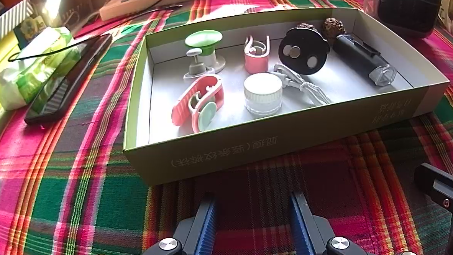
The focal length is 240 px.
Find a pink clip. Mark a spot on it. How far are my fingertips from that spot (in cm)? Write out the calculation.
Where the fingertips would meet: pixel (252, 200), depth ~ 13.1 cm
Pink clip: pixel (257, 56), depth ~ 18.8 cm
Forward = object depth - fingertip depth = 18.8 - 13.1 = 5.7 cm
Right of the fingertips ~ 0.4 cm
Down from the fingertips ~ -10.3 cm
Distance = sqrt(forward**2 + right**2 + down**2) = sqrt(5.7**2 + 0.4**2 + (-10.3)**2) = 11.8 cm
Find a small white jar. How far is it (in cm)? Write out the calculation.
Position in the image: (263, 93)
Edges: (244, 94), (282, 94)
Size in the image = 282 - 244 = 38 px
True size ~ 2.6 cm
Depth = focal length * true size / size in the image = 240 * 2.6 / 38 = 16.4 cm
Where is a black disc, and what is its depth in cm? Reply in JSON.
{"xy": [304, 51], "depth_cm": 18.9}
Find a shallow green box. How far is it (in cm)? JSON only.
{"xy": [215, 147], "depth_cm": 12.3}
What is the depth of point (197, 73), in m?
0.183
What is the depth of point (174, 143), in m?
0.112
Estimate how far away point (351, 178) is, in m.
0.135
